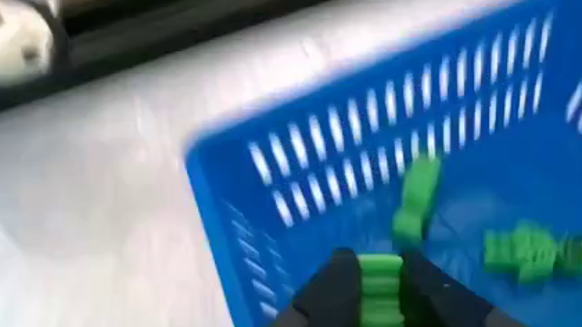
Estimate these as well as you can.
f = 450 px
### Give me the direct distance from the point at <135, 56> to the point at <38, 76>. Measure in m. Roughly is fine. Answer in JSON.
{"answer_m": 0.06}

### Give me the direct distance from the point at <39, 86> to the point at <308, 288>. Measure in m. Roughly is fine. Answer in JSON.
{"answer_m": 0.25}

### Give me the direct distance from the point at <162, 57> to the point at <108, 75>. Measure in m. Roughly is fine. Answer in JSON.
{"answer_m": 0.03}

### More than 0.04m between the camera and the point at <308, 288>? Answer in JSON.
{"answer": true}

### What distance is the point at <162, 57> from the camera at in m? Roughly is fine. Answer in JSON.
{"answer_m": 0.26}

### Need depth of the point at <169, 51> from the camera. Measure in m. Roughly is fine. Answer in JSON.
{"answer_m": 0.26}

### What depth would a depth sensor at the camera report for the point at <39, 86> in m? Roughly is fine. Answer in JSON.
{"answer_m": 0.27}

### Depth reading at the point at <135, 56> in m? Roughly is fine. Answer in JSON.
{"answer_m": 0.26}

